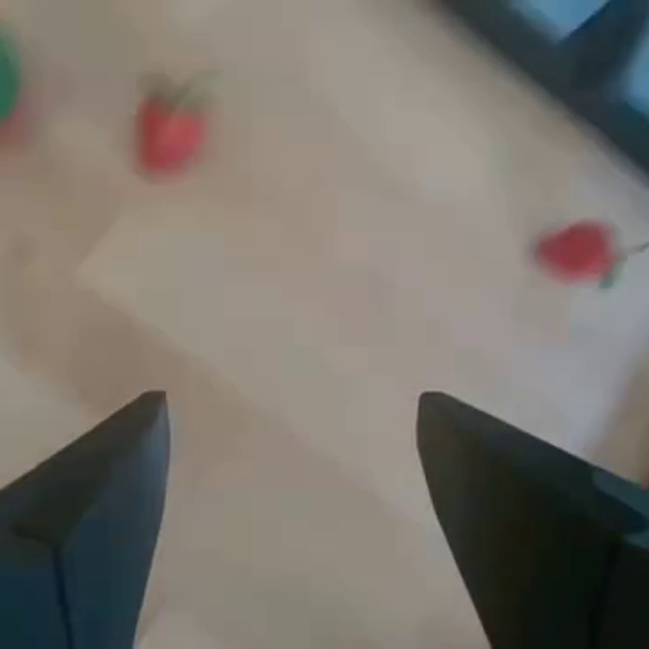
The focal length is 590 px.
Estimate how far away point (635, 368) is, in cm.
31.3
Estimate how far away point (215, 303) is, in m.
0.28
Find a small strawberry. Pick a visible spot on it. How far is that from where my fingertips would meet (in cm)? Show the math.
Where the fingertips would meet: pixel (308, 426), depth ~ 10.9 cm
Small strawberry: pixel (579, 253), depth ~ 31.7 cm
Ahead = object depth - fingertip depth = 31.7 - 10.9 = 20.8 cm
Right of the fingertips ~ 16.8 cm
Down from the fingertips ~ -5.8 cm
Straight-line distance = sqrt(ahead**2 + right**2 + down**2) = sqrt(20.8**2 + 16.8**2 + (-5.8)**2) = 27.4 cm
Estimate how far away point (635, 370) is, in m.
0.31
